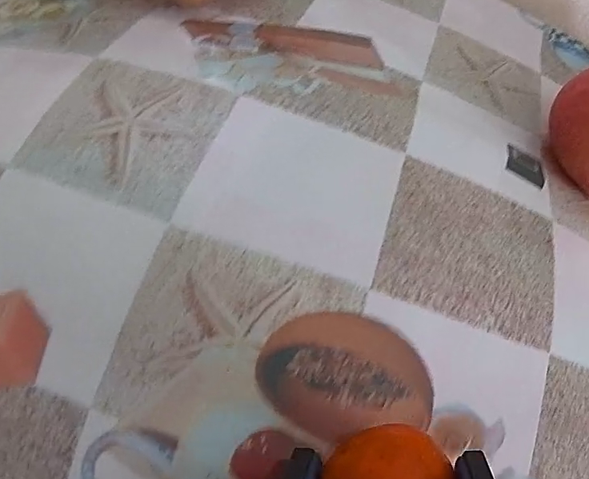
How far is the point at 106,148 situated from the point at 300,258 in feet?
0.262

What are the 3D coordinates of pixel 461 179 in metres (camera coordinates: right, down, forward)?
(0.064, -0.025, 0.185)

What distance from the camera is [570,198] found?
0.198 metres

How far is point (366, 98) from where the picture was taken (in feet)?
0.661

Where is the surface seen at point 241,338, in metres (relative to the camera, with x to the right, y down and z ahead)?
(-0.016, 0.028, 0.138)

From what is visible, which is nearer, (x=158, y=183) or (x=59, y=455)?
(x=59, y=455)

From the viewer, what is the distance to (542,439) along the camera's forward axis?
0.135m

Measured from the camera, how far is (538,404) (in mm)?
141

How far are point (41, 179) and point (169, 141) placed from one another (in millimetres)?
47

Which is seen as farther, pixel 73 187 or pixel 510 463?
pixel 73 187

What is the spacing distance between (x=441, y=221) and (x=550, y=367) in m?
0.065

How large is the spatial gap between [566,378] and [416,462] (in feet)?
0.277

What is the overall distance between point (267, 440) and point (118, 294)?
2.40 inches

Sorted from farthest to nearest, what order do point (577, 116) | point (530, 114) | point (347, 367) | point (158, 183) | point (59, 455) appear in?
1. point (530, 114)
2. point (577, 116)
3. point (158, 183)
4. point (347, 367)
5. point (59, 455)

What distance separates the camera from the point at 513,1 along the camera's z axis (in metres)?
0.290

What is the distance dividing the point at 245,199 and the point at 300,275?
32 millimetres

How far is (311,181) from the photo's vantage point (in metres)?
0.170

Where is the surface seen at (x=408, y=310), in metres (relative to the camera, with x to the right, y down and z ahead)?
(0.036, 0.022, 0.150)

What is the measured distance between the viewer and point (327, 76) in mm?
205

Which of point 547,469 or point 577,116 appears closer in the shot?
point 547,469

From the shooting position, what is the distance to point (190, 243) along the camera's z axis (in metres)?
0.151

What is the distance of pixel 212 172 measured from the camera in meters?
0.166

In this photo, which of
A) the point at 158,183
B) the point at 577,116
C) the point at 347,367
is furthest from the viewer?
the point at 577,116
